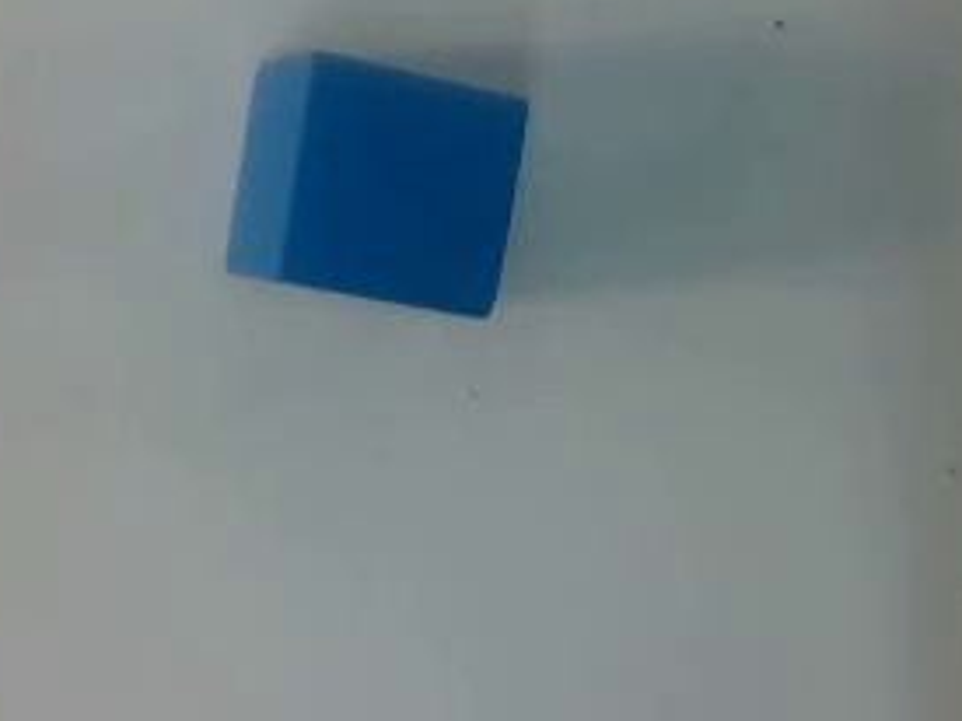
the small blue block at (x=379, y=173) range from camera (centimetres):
26.7
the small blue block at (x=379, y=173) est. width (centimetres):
3.6
